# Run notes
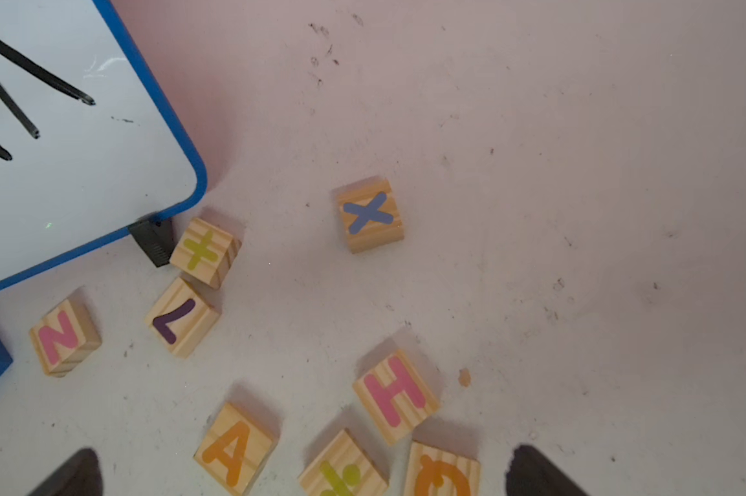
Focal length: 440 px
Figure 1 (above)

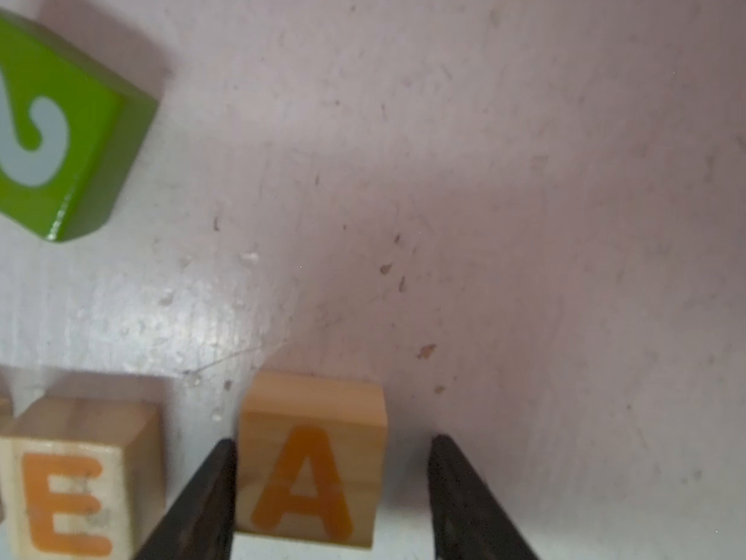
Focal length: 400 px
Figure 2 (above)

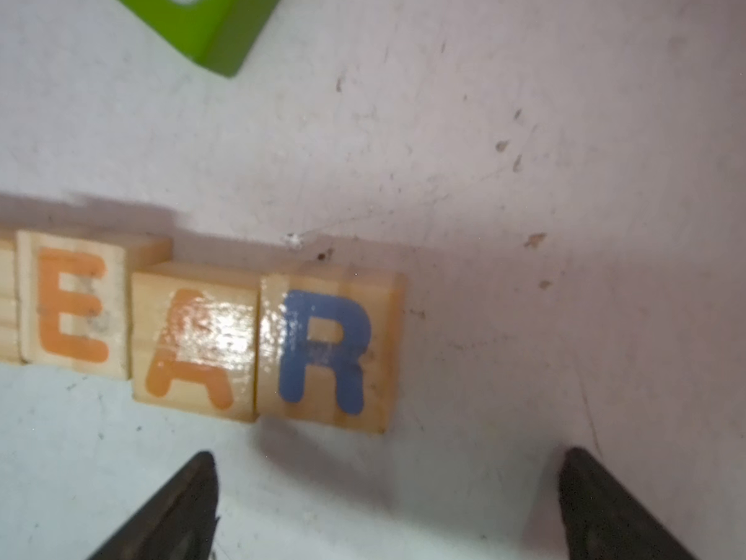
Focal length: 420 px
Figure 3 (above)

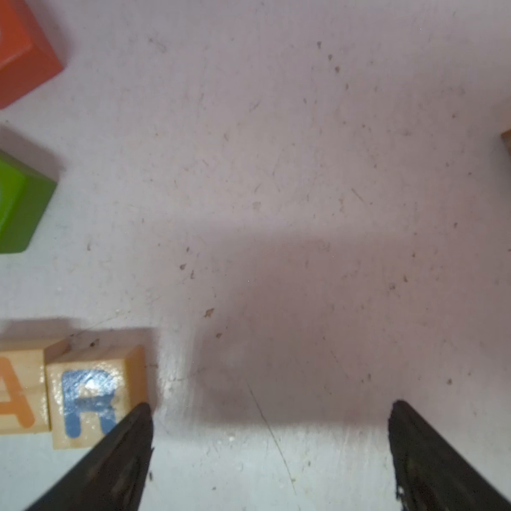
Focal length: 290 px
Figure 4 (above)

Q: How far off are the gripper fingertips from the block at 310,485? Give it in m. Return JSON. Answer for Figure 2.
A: {"answer_m": 0.015}
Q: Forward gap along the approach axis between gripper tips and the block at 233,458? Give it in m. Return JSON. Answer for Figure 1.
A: {"answer_m": 0.081}
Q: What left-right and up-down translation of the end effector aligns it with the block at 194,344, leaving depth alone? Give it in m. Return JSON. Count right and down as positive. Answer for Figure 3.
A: {"right_m": -0.047, "down_m": -0.025}
